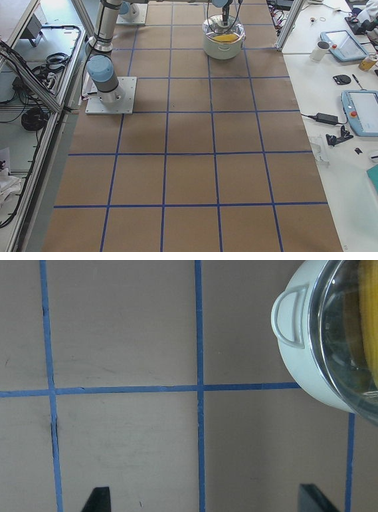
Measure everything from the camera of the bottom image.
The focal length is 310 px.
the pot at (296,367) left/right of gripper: right
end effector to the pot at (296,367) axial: 0.27 m
